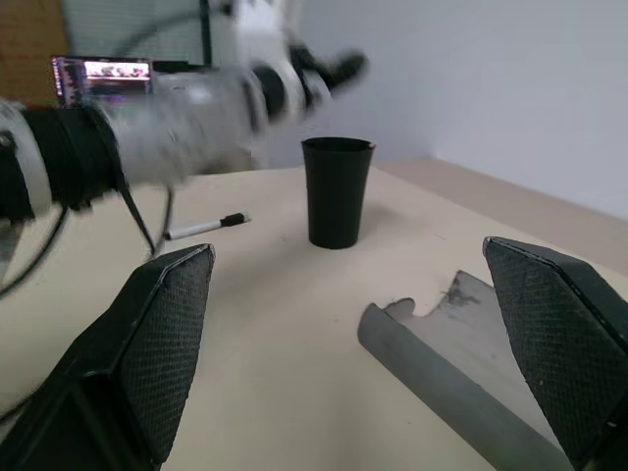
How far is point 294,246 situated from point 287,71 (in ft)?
0.669

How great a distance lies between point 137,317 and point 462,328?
0.981 ft

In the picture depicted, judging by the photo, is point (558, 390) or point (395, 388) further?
point (395, 388)

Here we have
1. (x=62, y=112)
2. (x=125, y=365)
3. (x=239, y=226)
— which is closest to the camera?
(x=125, y=365)

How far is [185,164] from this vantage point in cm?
26.3

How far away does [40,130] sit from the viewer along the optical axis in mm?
204

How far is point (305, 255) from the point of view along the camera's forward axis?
428mm

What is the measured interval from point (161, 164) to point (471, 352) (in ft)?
0.844

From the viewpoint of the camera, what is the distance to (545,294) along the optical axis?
0.075m

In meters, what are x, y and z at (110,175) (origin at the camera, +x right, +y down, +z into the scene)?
(-0.119, -0.036, 0.229)

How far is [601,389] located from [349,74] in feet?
1.096

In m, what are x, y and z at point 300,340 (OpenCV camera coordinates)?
(-0.007, 0.082, 0.299)

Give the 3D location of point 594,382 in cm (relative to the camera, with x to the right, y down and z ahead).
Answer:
(4.6, 2.4, 6.1)

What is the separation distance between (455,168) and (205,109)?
2.132ft

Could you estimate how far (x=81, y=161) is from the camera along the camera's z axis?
0.214m

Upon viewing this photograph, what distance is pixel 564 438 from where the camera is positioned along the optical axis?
0.223ft

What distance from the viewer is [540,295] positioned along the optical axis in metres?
0.076

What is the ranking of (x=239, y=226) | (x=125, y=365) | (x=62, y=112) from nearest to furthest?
(x=125, y=365), (x=62, y=112), (x=239, y=226)

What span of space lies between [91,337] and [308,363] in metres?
0.233

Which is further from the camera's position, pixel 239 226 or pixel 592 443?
pixel 239 226

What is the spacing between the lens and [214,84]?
10.43 inches

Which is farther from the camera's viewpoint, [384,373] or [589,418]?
[384,373]

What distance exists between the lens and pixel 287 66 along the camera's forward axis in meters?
0.303
